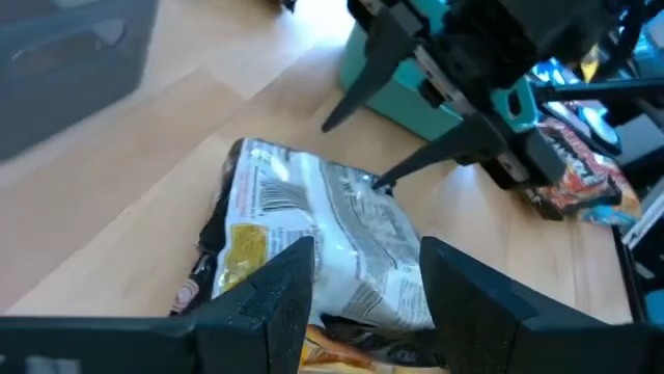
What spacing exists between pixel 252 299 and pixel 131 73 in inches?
8.38

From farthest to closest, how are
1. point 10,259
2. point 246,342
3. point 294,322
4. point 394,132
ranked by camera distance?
point 394,132 > point 10,259 > point 294,322 > point 246,342

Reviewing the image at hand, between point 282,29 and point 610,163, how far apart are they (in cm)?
44.7

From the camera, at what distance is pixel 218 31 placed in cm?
30.3

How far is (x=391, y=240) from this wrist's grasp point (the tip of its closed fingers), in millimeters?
79

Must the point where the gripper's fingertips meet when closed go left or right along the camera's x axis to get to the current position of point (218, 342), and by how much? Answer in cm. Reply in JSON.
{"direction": "left", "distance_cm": 2.4}

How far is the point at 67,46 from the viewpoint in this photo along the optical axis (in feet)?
0.52

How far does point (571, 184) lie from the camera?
14.97 inches

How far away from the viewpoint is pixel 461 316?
0.08 metres

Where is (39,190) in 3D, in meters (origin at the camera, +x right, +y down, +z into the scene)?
(-0.160, 0.000, 0.180)

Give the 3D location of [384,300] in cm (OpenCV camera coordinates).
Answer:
(2.3, 5.2, 15.8)

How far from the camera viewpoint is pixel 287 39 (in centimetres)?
34.4

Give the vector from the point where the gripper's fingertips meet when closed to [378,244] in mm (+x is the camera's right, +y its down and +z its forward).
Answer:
(13, 9, 67)

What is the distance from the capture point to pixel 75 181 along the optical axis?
0.626 ft

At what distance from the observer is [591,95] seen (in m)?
0.46

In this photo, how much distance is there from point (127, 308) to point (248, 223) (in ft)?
0.28

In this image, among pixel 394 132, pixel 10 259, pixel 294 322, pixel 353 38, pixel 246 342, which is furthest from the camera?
pixel 394 132

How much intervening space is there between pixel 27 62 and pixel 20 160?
67 mm

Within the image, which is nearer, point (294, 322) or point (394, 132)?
point (294, 322)

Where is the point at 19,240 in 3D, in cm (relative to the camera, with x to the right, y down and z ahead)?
(-15.8, 2.5, 16.6)

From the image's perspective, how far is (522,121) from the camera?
1.134ft

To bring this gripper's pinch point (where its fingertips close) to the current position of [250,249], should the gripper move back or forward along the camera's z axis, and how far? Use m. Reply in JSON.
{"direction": "forward", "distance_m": 0.038}

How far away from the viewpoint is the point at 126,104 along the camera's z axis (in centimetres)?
22.8

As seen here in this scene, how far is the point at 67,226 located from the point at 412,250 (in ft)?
0.61

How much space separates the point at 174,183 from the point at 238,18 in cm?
19.6

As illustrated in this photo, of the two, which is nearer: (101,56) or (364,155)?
(101,56)
